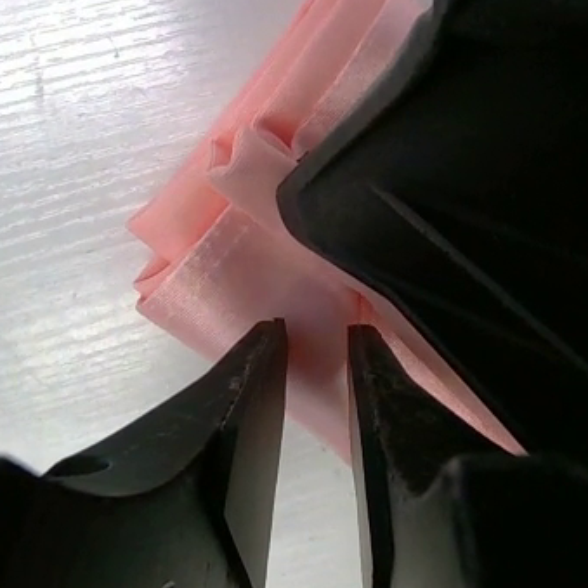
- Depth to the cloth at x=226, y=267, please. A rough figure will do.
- 15 centimetres.
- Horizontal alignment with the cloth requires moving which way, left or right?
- Left.
